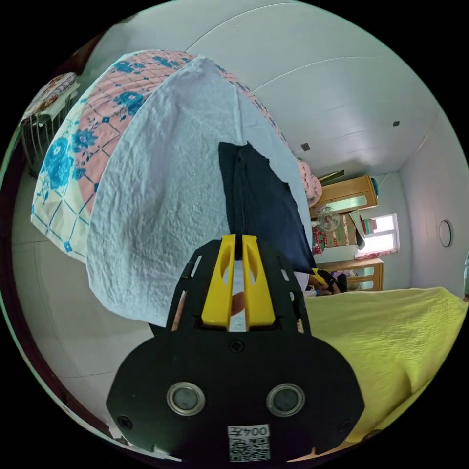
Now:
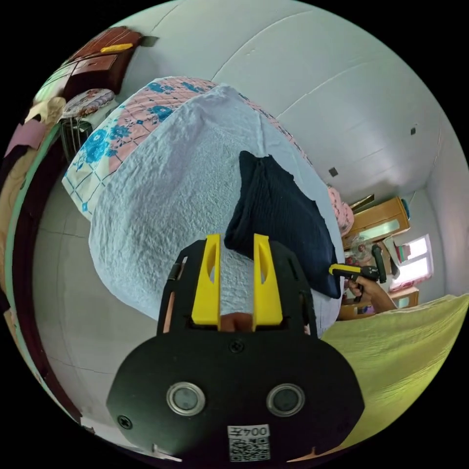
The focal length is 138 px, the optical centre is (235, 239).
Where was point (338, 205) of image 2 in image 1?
[308, 178]
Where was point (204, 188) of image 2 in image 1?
[189, 197]
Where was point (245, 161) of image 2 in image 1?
[224, 155]
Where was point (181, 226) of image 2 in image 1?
[175, 246]
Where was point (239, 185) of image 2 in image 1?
[220, 183]
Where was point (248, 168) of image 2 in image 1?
[229, 165]
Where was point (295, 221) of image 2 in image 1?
[271, 213]
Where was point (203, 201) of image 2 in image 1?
[189, 212]
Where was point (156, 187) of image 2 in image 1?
[143, 214]
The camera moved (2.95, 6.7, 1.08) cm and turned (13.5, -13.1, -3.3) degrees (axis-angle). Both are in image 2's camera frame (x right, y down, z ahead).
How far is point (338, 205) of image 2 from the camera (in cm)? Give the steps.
Same point in image 1: (308, 178)
Lens distortion: too large to triangulate
Depth ≈ 143.5 cm
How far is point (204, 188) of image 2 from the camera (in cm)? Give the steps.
Same point in image 1: (189, 197)
Lens distortion: small
Corrected for the turn = (189, 197) rotated by (-13.5, 13.1, 3.3) degrees = (225, 230)
Parallax in y = 230 − 188 = 42 px
Pixels from centre = 230 − 239 = -9 px
Depth = (focal length × move down − pixels from centre × move ahead) / parallax = (138 × 6.7 − (-9) × 1.08) / 42 = (924.6 − (-9.72)) / 42 = 934.32 / 42 = 22.2 cm
